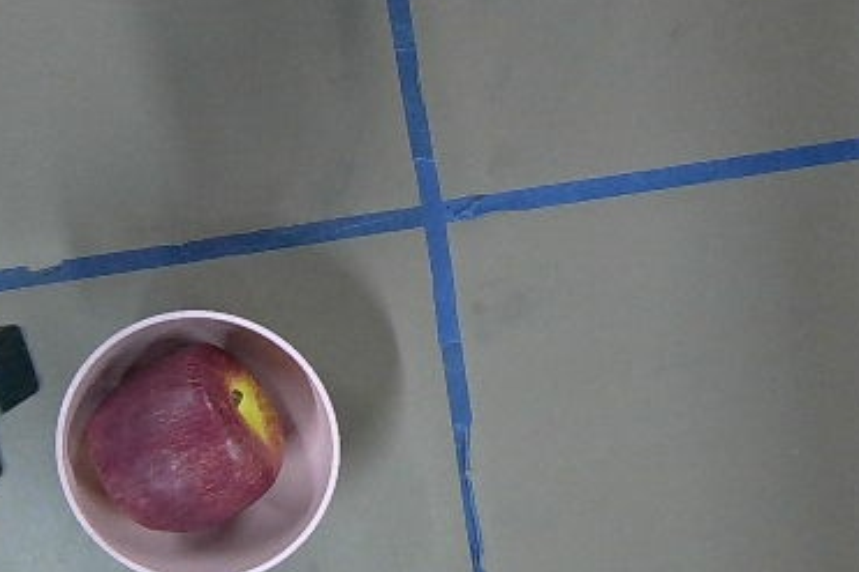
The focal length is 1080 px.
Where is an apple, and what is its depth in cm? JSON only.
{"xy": [186, 436], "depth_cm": 44.9}
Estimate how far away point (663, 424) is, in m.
0.517
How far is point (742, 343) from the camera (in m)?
0.513
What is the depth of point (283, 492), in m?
0.489
